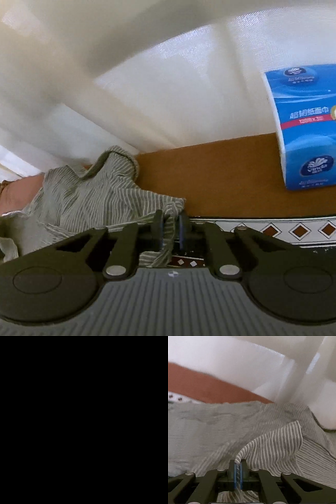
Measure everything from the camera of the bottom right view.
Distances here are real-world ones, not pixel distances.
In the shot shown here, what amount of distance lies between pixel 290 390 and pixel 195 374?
0.23 meters

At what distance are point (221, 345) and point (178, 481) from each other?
291 mm

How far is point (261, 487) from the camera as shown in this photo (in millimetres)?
81

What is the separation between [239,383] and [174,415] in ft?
0.57

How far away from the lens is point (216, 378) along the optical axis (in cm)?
34.1

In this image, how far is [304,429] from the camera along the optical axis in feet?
0.88

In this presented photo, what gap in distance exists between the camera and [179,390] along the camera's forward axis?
0.886 ft

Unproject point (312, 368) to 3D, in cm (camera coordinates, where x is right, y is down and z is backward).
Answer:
(12.9, -10.7, -27.1)

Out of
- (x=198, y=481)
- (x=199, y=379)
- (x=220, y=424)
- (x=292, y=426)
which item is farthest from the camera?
(x=199, y=379)

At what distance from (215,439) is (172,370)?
0.23 meters

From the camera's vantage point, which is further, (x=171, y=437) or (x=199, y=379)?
(x=199, y=379)

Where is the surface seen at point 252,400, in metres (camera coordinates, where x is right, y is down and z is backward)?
(0.001, -0.043, -0.323)

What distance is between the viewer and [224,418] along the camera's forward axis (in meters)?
0.25

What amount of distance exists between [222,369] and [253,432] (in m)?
0.18

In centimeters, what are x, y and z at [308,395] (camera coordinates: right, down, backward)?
(13.1, -5.6, -31.5)

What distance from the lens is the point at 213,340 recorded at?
0.28m

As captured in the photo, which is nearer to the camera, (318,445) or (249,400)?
(318,445)

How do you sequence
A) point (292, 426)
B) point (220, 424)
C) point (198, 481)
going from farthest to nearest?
point (220, 424), point (292, 426), point (198, 481)

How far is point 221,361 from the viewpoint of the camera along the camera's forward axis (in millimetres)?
310

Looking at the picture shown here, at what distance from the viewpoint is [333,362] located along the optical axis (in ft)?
0.81

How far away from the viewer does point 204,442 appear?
205 mm

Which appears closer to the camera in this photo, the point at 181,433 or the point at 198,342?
the point at 181,433

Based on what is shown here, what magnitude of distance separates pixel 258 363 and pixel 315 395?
5.78 inches
